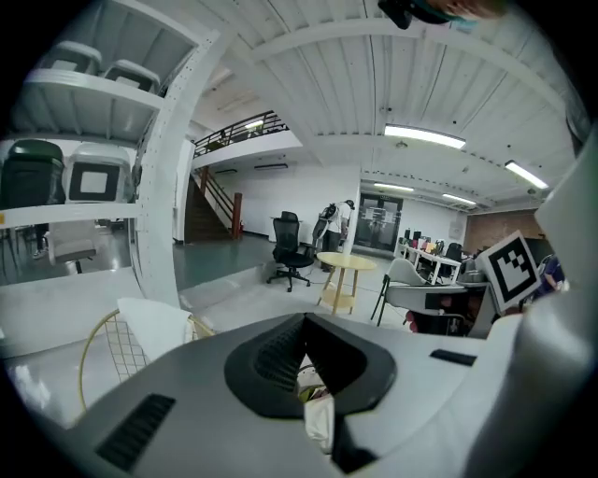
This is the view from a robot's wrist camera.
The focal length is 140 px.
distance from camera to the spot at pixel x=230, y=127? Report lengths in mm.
3675
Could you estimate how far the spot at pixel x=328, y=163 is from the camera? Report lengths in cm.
366.6
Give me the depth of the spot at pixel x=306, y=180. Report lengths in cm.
396.8
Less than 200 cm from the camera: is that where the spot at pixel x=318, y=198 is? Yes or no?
no
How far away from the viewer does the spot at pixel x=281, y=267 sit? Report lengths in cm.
257.8
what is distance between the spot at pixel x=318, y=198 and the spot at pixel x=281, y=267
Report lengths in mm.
2314
